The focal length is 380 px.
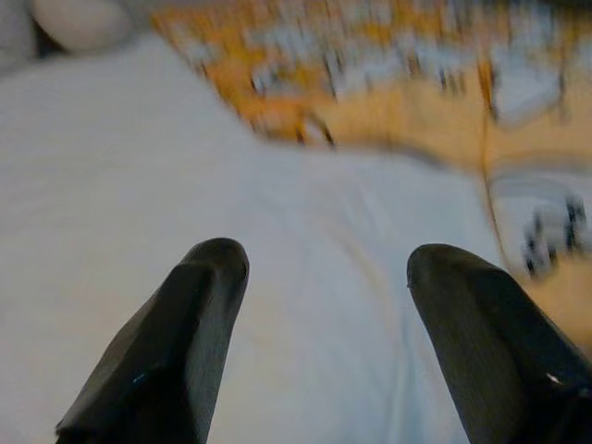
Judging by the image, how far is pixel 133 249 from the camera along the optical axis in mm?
416

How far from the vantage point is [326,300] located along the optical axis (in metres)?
0.340

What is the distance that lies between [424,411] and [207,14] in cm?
102.0

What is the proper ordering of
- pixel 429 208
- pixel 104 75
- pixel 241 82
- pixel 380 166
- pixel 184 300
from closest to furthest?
pixel 184 300
pixel 429 208
pixel 380 166
pixel 241 82
pixel 104 75

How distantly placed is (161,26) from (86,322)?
2.828ft

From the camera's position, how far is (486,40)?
647 millimetres

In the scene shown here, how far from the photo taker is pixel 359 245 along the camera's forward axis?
14.86 inches

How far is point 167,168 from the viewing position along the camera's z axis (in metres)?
0.520

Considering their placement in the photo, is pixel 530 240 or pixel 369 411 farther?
pixel 530 240

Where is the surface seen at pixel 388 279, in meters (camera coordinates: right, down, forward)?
(0.080, 0.053, 0.346)

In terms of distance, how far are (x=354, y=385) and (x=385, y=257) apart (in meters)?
0.122

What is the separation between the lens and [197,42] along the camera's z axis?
2.788ft

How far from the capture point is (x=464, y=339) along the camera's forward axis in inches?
2.94

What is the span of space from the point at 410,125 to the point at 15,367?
477mm

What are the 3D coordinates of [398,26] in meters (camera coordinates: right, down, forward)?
(0.196, -0.392, 0.754)

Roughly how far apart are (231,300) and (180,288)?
23 mm

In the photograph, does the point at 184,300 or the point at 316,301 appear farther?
the point at 316,301

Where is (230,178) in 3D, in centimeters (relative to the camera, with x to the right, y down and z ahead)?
(-8.9, -5.6, 48.4)

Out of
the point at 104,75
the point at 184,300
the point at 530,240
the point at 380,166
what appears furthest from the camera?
the point at 104,75

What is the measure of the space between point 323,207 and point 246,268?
318 millimetres

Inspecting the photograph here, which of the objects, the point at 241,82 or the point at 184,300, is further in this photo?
the point at 241,82

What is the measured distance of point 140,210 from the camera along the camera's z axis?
463 mm

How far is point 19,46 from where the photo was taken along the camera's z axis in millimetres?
865
